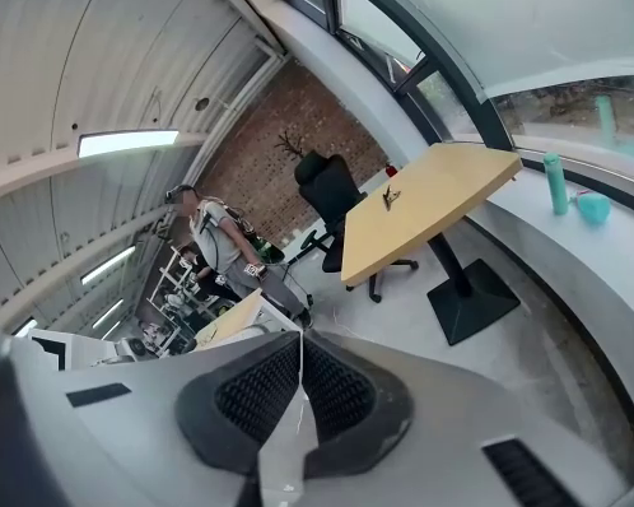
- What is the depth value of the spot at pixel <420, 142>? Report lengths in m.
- ~1.59 m
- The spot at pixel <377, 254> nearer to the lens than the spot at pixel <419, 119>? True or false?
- true
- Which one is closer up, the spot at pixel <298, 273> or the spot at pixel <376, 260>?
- the spot at pixel <376, 260>
